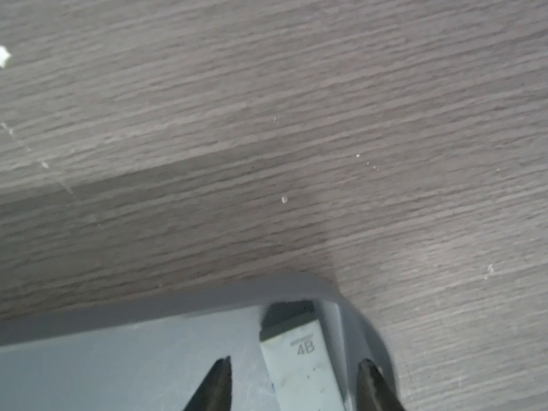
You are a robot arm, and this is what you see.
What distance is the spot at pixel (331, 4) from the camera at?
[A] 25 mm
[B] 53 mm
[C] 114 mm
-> [C] 114 mm
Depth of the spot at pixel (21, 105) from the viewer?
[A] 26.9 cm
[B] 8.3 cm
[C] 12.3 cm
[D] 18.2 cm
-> [C] 12.3 cm
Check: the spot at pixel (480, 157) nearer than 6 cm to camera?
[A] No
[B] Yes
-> [A] No
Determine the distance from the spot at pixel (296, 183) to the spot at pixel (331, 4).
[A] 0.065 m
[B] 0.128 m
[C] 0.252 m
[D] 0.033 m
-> [A] 0.065 m
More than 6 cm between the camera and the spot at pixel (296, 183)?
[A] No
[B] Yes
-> [B] Yes
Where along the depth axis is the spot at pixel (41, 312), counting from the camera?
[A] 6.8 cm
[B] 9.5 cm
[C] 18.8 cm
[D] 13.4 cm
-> [D] 13.4 cm
